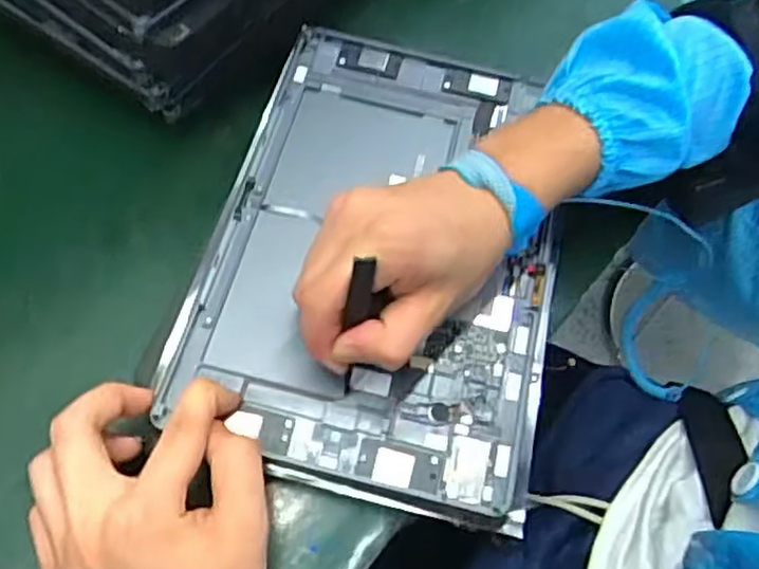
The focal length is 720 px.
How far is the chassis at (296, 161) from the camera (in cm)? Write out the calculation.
Opposite edges: (440, 57), (331, 492)
True size ≈ 23.6 cm
Size in pixels = √((440 - 331)² + (492 - 57)²) = 448 px
Depth = focal length × true size / size in pixels = 720 × 23.6 / 448 = 37.9 cm
